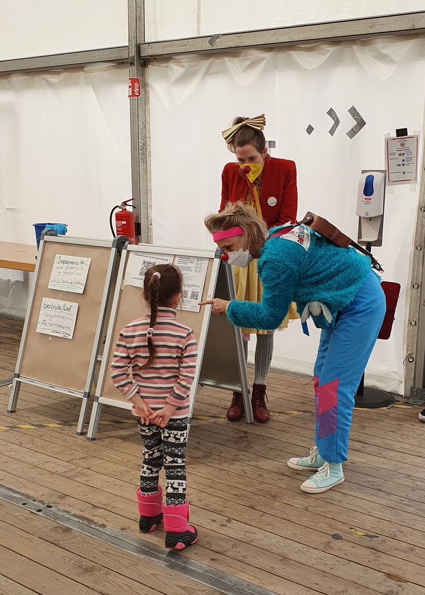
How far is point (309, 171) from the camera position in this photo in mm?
4277

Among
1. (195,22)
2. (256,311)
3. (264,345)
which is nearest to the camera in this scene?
(256,311)

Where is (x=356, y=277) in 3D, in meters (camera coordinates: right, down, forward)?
(0.61, -0.08, 2.65)

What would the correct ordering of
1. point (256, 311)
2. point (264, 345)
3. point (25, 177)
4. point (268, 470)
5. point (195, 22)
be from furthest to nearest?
point (25, 177) > point (195, 22) > point (264, 345) > point (268, 470) > point (256, 311)

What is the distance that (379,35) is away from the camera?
3.84 metres

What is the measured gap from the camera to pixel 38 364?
12.3 ft

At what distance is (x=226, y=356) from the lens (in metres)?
3.52

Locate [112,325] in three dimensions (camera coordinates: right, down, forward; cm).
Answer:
(-55, 15, 345)

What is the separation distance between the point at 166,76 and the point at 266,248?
2.77 metres

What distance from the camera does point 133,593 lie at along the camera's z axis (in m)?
2.12

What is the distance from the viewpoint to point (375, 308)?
2.69 meters

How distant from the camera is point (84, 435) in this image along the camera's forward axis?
3.53m

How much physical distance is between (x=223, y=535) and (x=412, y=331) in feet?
6.97

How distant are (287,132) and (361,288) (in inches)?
77.9

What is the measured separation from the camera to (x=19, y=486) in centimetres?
290

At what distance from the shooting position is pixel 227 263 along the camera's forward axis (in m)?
3.17

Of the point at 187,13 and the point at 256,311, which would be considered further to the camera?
the point at 187,13

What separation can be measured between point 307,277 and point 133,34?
120 inches

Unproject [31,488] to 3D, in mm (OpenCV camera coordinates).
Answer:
(-833, 880, 2883)

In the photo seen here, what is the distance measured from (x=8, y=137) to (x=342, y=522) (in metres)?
4.84

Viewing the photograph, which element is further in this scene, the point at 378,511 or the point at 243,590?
the point at 378,511

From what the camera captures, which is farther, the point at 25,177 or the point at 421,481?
the point at 25,177

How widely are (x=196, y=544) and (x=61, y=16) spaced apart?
4603mm
